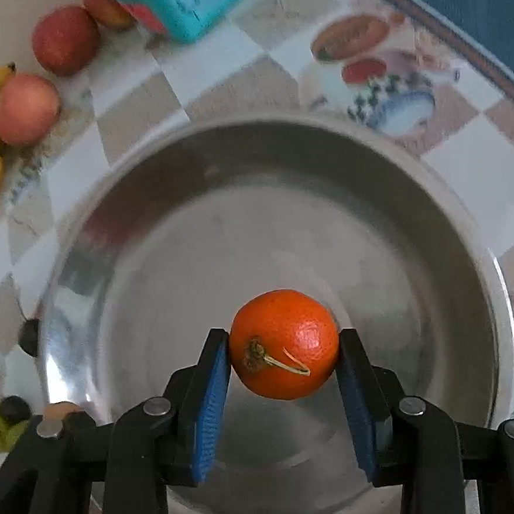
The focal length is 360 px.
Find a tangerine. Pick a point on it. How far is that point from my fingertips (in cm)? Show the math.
Where the fingertips would meet: pixel (282, 346), depth ≈ 12.9 cm
Tangerine: pixel (284, 344), depth ≈ 10.3 cm
Ahead = object depth − fingertip depth = 10.3 − 12.9 = -2.6 cm
Right of the fingertips ≈ 0.0 cm
Down from the fingertips ≈ -0.8 cm
Distance = √(ahead² + right² + down²) = √((-2.6)² + 0.0² + (-0.8)²) = 2.7 cm
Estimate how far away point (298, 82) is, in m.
0.195
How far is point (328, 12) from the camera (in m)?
0.205
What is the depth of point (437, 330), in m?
0.136
